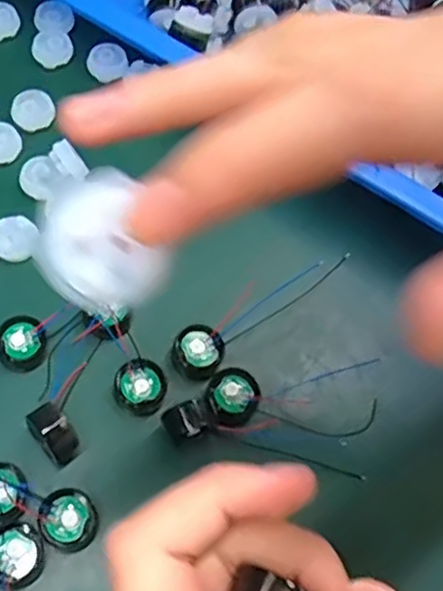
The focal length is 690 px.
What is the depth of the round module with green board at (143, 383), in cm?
28.0
